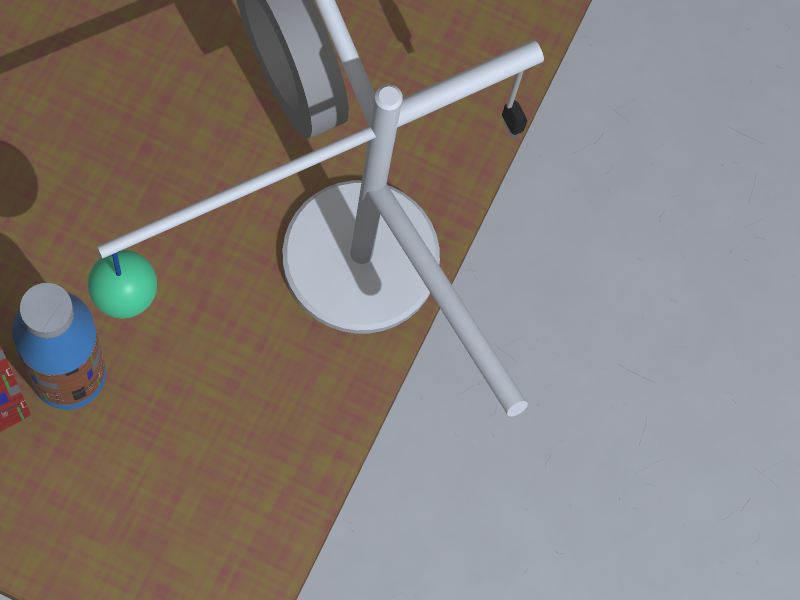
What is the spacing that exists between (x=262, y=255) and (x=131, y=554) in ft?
0.712

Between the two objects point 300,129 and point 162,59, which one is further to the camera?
point 162,59

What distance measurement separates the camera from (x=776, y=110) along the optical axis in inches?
90.80

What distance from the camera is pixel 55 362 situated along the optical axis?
1226 mm

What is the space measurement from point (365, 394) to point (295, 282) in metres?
0.087

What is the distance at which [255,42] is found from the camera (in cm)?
125.6

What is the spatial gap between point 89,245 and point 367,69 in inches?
8.93

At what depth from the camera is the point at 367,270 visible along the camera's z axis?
53.54 inches

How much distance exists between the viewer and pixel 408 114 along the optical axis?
112.8 centimetres

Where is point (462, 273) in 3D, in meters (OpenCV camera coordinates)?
(0.068, -0.029, 2.226)

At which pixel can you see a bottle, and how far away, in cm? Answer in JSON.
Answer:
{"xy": [59, 347], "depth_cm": 121.5}

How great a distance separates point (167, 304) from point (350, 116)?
0.182 metres

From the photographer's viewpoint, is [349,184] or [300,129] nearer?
[300,129]

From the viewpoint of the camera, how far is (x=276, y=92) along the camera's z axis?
1.261m

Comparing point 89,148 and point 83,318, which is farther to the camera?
point 89,148

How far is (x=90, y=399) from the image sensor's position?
133.0 centimetres

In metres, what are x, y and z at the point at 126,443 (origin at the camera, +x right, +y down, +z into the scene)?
(-0.177, 0.093, 1.330)

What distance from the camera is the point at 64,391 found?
1.286 meters
